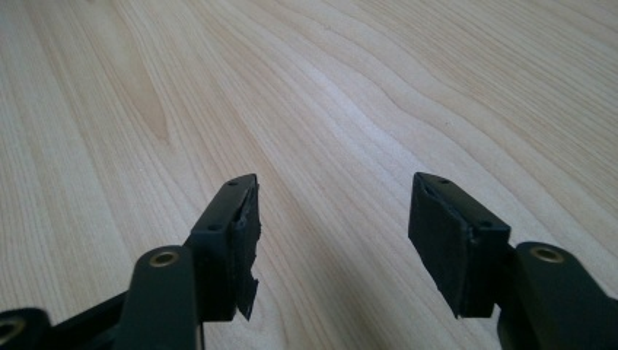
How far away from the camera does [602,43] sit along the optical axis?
16.6 centimetres

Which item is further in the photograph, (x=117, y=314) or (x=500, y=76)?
(x=500, y=76)

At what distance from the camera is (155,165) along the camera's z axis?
16.0 centimetres

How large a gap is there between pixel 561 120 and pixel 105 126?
0.769 ft

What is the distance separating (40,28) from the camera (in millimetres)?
217

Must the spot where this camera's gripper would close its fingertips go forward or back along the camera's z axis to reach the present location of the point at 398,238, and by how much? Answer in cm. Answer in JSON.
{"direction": "forward", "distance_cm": 2.1}

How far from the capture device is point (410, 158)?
0.149m

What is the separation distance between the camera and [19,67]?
0.202 m

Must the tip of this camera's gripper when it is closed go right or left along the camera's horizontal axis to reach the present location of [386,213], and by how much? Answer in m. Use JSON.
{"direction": "right", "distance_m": 0.025}

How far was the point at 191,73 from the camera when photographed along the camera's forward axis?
0.185m

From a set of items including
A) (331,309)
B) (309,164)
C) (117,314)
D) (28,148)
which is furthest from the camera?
(28,148)

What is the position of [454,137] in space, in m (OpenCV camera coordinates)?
(0.070, -0.018, 0.151)

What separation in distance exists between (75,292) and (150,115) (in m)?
0.093

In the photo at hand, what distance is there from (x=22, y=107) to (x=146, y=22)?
90 millimetres

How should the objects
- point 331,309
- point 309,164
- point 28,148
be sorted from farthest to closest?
point 28,148 > point 309,164 > point 331,309

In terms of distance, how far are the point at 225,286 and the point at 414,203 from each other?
58mm

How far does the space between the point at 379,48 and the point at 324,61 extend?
1.27 inches

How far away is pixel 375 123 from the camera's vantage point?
15.9cm

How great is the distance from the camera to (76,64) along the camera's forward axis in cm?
19.8

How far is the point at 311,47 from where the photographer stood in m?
0.184

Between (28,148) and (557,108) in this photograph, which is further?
(28,148)

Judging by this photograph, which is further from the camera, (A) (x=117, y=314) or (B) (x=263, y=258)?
(B) (x=263, y=258)

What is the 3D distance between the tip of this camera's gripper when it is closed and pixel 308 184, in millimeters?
37

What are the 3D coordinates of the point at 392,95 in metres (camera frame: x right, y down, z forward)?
(0.044, -0.041, 0.165)

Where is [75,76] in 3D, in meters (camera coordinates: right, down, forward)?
(-0.144, -0.061, 0.194)

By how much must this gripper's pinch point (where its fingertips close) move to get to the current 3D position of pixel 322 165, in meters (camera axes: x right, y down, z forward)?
(-0.002, -0.011, 0.039)

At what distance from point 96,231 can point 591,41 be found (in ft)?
0.879
